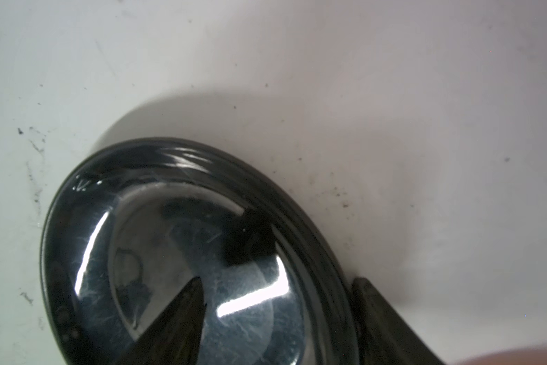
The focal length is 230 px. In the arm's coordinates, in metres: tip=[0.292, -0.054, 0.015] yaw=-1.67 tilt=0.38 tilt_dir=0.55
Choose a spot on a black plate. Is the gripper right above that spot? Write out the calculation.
Black plate: at (160, 238)
Going straight down, the gripper lands at: (274, 290)
Offset right in the picture ~ -0.053 m
Offset up in the picture ~ 0.014 m
Picture right, in the arm's axes = (cos(yaw), sin(yaw)) = (cos(-1.67), sin(-1.67)) = (-0.099, -0.995)
Picture up, in the arm's axes = (-sin(yaw), cos(yaw)) = (0.995, -0.099)
Move = offset right * picture right + offset up * picture up = -0.053 * (-0.099, -0.995) + 0.014 * (0.995, -0.099) = (0.019, 0.051) m
New position = tip + move = (0.292, -0.054) + (0.019, 0.051) = (0.311, -0.003) m
Length of the move = sqrt(0.019**2 + 0.051**2) = 0.054 m
Lined up (within 0.02 m)? 0.054 >= 0.02, so no
